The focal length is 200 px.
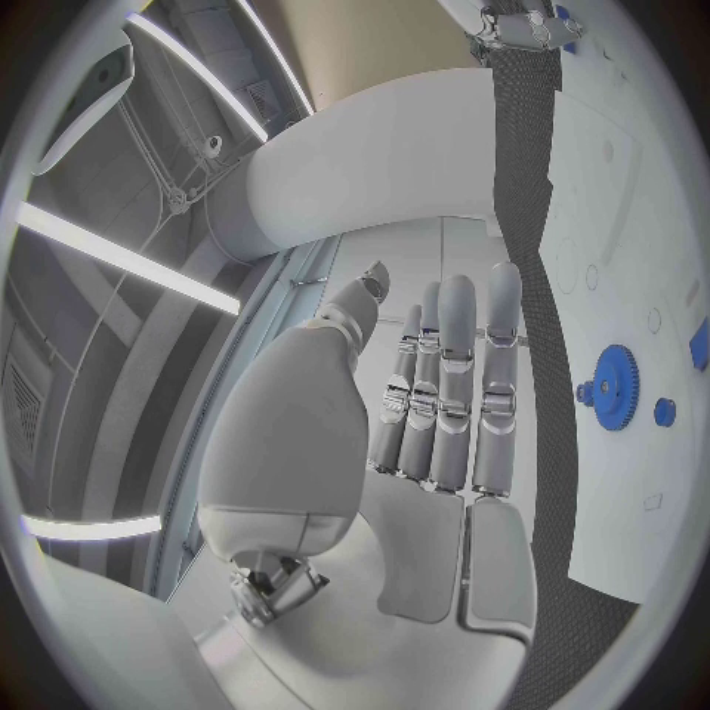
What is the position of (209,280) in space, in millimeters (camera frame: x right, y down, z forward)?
(-1469, -605, 1608)

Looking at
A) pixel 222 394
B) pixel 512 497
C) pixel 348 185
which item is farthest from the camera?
pixel 222 394

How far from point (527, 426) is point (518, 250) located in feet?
2.67

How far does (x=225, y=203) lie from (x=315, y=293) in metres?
1.20

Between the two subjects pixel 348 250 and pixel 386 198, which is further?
pixel 348 250

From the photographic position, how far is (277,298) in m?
2.23

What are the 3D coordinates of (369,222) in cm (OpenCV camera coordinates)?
(7.5, -75.2, 128.3)

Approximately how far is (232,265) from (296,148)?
1.42m

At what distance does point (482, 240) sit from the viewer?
53.83 inches

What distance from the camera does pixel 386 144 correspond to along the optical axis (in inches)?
33.21

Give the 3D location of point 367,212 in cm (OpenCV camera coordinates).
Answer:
(6.3, -78.1, 122.0)

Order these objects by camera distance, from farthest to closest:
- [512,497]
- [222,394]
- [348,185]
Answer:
1. [222,394]
2. [348,185]
3. [512,497]

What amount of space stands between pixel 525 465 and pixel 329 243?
2.77 m

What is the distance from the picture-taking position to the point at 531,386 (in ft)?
2.81

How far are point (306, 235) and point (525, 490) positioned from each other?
78.13 inches

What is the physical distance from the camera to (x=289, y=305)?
223.6 cm

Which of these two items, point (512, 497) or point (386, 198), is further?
point (386, 198)

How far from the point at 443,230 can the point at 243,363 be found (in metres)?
2.10

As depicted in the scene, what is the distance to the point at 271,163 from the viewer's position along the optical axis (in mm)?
1080

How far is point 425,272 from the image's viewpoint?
1.36 meters

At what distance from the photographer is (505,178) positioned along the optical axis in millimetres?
382

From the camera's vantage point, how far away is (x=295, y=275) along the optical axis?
2477 millimetres

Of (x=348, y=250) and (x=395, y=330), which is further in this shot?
(x=348, y=250)
